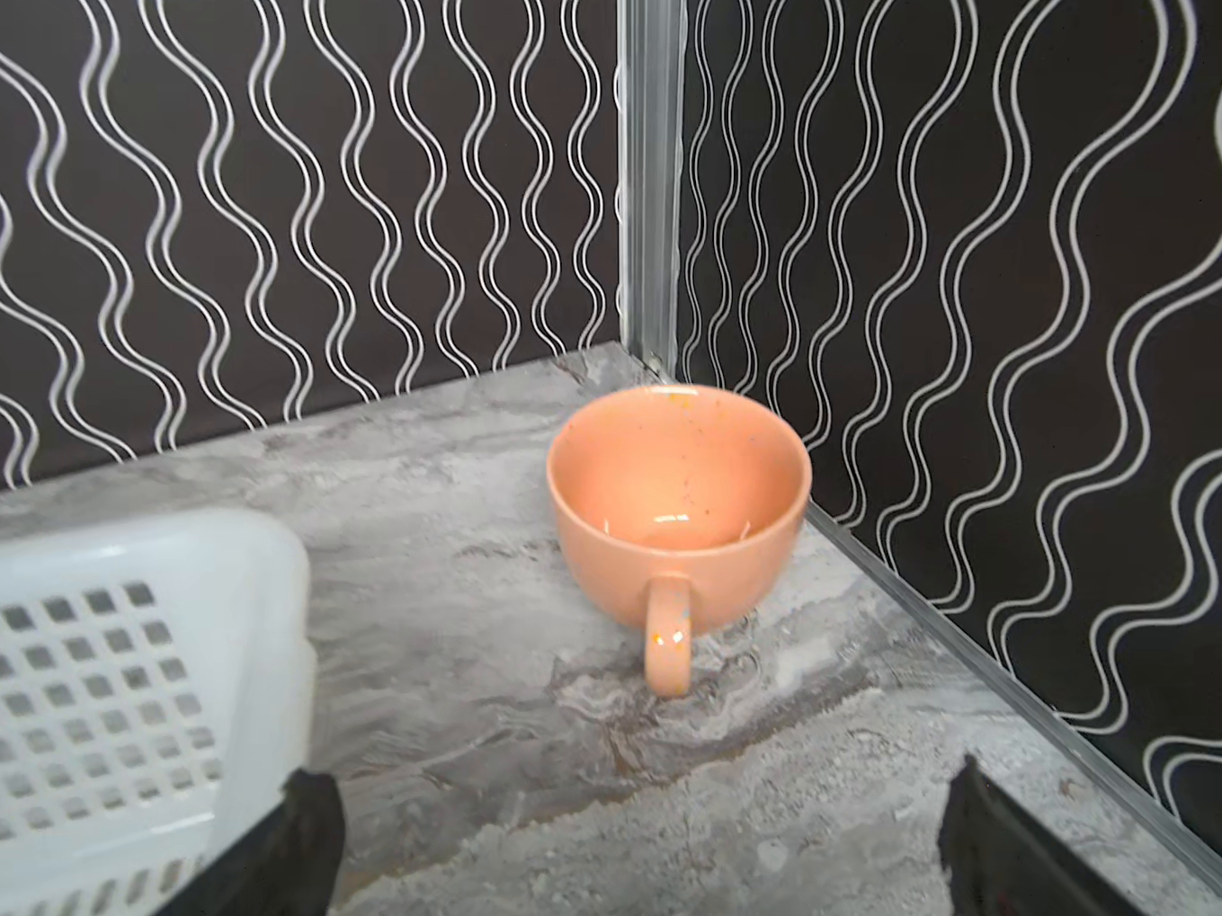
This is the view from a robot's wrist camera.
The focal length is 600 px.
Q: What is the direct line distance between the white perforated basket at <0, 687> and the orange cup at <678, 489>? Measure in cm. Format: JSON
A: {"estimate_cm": 27}
